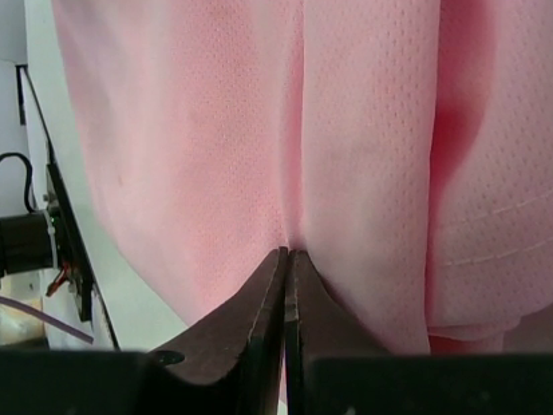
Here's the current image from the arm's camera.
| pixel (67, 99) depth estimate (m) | 0.494 |
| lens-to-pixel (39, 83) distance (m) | 0.653 |
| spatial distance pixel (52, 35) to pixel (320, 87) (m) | 0.483 |
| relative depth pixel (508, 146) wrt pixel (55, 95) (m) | -0.473 |
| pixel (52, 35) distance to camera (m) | 0.520 |
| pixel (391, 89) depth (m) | 0.097 |
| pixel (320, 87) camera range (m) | 0.116 |
